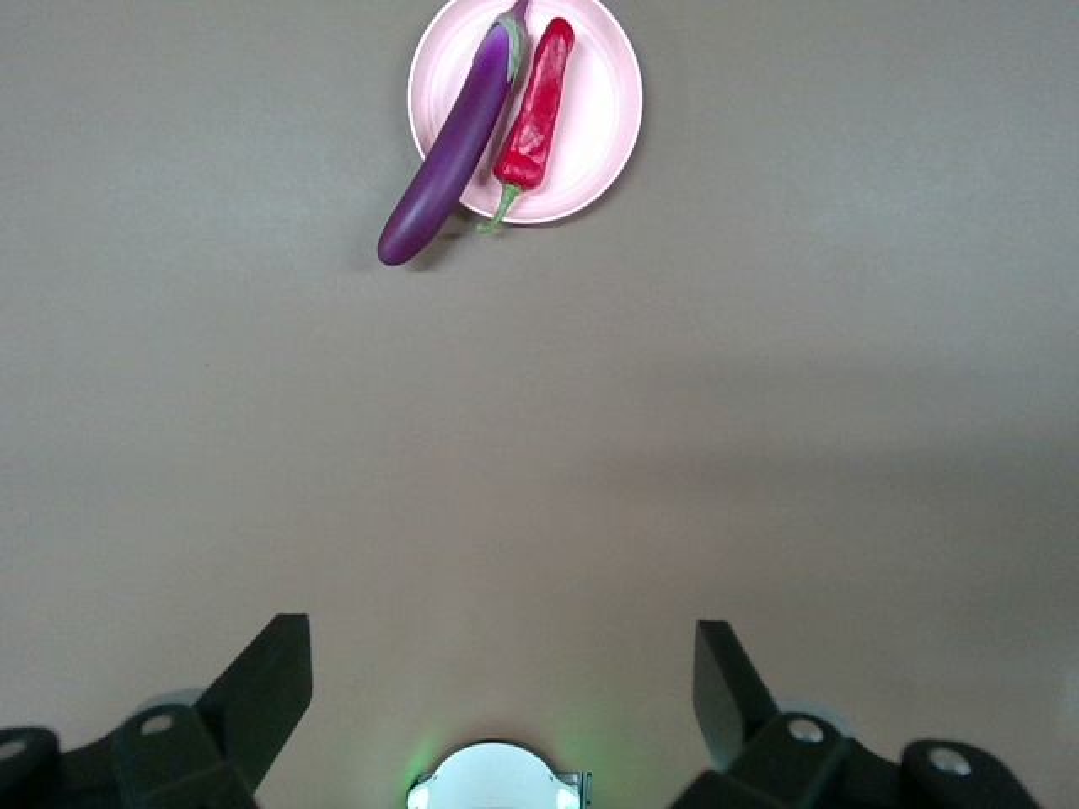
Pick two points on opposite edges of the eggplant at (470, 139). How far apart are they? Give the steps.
Actual size ≈ 3.7 cm
Edges: (443, 125), (485, 147)
Apparent size = √((485 − 443)² + (147 − 125)²) = 47 px
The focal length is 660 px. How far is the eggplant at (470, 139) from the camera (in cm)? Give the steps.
Depth = focal length × actual size ÷ apparent size = 660 × 3.7 ÷ 47 = 52.0 cm
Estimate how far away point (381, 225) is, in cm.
59.4
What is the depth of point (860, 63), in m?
0.568
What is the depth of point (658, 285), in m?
0.608
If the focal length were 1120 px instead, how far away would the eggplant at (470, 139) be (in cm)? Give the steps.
Depth = focal length × actual size ÷ apparent size = 1120 × 3.7 ÷ 47 = 88.2 cm
